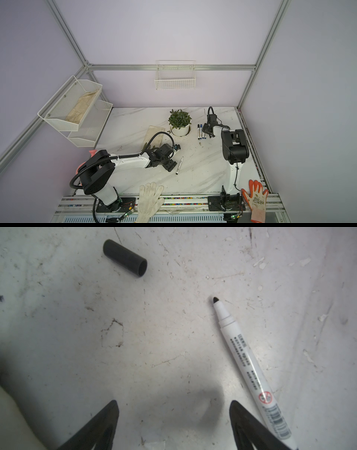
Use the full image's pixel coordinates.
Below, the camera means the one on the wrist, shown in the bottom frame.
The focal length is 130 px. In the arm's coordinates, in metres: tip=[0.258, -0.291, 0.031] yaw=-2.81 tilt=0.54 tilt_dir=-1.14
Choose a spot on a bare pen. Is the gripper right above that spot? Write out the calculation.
Bare pen: at (249, 361)
Spot straight below the gripper: (174, 401)
Gap right in the picture ≈ 0.061 m
Gap up in the picture ≈ 0.032 m
Picture right, in the arm's axes = (cos(yaw), sin(yaw)) = (cos(-2.81), sin(-2.81)) = (-0.946, -0.326)
Picture up, in the arm's axes = (-sin(yaw), cos(yaw)) = (0.326, -0.946)
Move = gap right · picture right + gap up · picture up = 0.061 · (-0.946, -0.326) + 0.032 · (0.326, -0.946) = (-0.047, -0.050) m
Goal = tip + move = (0.258, -0.291) + (-0.047, -0.050) = (0.211, -0.341) m
Length of the move = √((-0.047)² + (-0.050)²) = 0.069 m
Lined up (within 0.02 m)? 0.069 ≥ 0.02, so no
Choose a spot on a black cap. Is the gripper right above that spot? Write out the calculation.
Black cap: at (125, 258)
Spot straight below the gripper: (174, 401)
Gap right in the picture ≈ -0.037 m
Gap up in the picture ≈ 0.110 m
Picture right, in the arm's axes = (cos(yaw), sin(yaw)) = (cos(-2.81), sin(-2.81)) = (-0.946, -0.326)
Picture up, in the arm's axes = (-sin(yaw), cos(yaw)) = (0.326, -0.946)
Move = gap right · picture right + gap up · picture up = -0.037 · (-0.946, -0.326) + 0.110 · (0.326, -0.946) = (0.071, -0.092) m
Goal = tip + move = (0.258, -0.291) + (0.071, -0.092) = (0.329, -0.383) m
Length of the move = √(0.071² + (-0.092)²) = 0.116 m
Lined up (within 0.02 m)? 0.116 ≥ 0.02, so no
